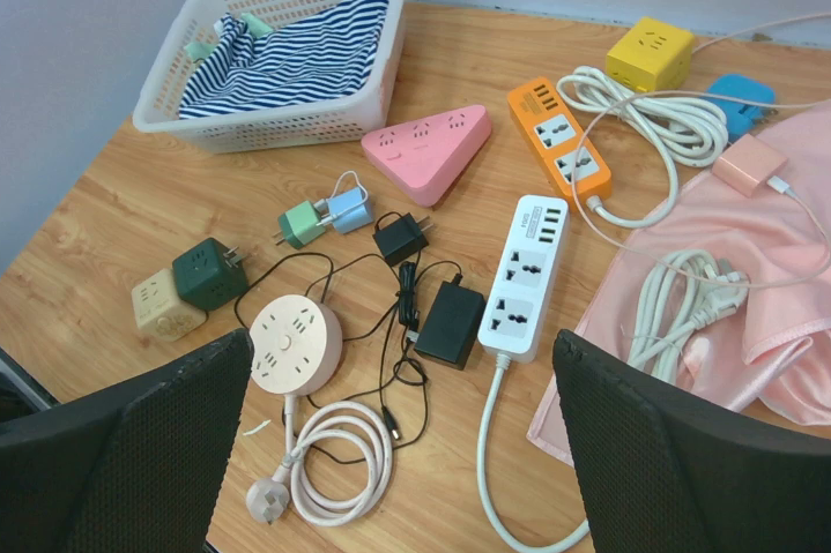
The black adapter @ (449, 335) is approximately 4.7 centimeters in width.
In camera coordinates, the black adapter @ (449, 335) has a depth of 45.2 centimeters.
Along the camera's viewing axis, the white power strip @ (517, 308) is 44.4 centimeters out.
